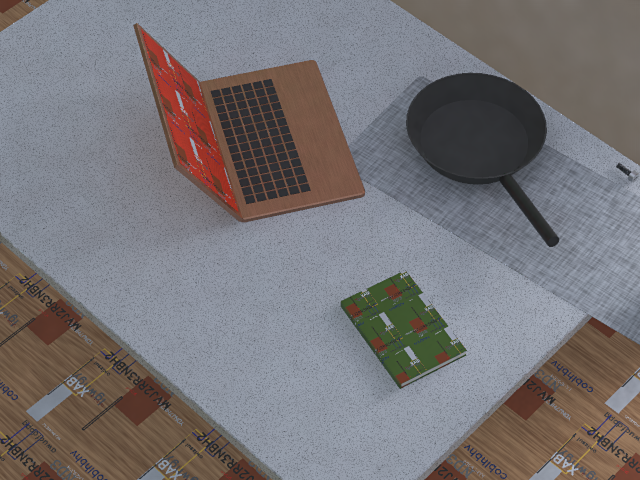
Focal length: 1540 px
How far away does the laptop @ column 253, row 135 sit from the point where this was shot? 2.64 m
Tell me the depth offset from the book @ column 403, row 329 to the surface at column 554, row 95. 0.85 m
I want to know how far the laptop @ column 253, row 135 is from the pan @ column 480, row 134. 0.39 m
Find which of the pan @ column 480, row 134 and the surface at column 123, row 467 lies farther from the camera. the surface at column 123, row 467
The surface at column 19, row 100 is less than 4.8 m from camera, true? yes
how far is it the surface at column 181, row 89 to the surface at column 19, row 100 0.31 m
